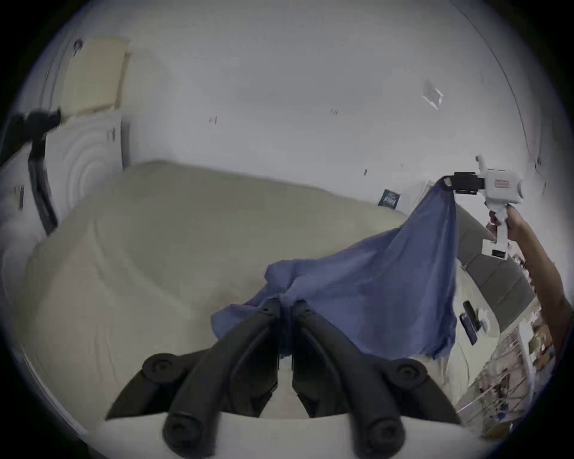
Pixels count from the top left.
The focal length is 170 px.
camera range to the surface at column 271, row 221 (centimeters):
59
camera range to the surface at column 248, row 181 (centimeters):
85
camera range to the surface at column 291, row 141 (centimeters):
86
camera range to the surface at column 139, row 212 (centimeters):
42
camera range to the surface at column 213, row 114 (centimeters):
72
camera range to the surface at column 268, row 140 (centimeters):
85
